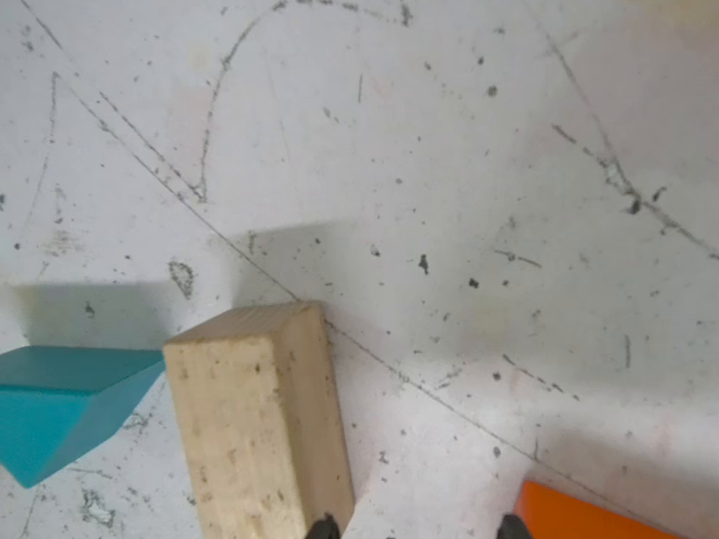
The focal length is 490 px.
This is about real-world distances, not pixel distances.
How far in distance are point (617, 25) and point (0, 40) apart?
17.0 centimetres

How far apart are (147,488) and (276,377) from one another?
9.0 centimetres

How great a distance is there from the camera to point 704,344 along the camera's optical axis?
0.107 meters

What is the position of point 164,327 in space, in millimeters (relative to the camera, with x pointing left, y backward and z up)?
(58, -156, -16)

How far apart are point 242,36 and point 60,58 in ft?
0.192

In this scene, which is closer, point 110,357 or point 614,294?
point 614,294

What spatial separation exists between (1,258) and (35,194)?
26 millimetres

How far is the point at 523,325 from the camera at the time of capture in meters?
0.120

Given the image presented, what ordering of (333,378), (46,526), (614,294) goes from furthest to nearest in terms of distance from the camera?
(46,526)
(333,378)
(614,294)

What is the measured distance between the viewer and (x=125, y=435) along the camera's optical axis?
16.9cm

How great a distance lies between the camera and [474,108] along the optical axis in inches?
4.53

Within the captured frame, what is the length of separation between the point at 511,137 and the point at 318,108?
0.049 m

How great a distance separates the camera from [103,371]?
144 mm

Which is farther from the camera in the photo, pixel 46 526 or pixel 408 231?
pixel 46 526

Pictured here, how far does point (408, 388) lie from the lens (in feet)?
0.436

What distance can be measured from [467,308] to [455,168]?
3.3 cm

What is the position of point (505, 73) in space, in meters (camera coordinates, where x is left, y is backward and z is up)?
(-0.035, -0.111, 0.043)

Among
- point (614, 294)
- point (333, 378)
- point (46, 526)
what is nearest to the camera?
point (614, 294)

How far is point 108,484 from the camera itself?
175mm

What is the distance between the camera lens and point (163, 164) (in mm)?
146

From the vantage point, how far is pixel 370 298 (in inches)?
5.20

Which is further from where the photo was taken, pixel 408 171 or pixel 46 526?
pixel 46 526

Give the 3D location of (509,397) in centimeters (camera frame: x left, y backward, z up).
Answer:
(-4.0, -12.4, -3.1)
